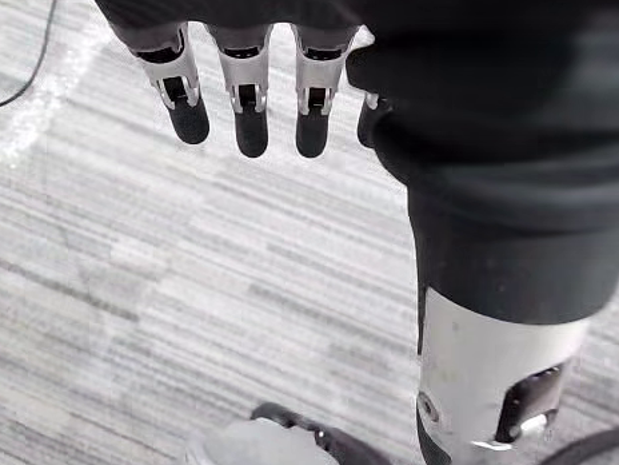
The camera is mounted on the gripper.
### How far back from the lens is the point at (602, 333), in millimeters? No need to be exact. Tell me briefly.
Around 573 millimeters.

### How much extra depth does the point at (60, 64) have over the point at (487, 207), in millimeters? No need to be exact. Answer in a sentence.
The point at (60, 64) is farther by 614 millimeters.

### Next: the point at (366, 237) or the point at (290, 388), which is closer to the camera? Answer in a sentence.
The closer one is the point at (290, 388).

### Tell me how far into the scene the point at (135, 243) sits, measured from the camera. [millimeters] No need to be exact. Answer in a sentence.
The camera is 563 millimeters from the point at (135, 243).

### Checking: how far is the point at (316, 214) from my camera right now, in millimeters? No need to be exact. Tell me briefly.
Roughly 611 millimeters.

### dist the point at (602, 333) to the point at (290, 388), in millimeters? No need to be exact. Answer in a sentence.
I'd say 440 millimeters.

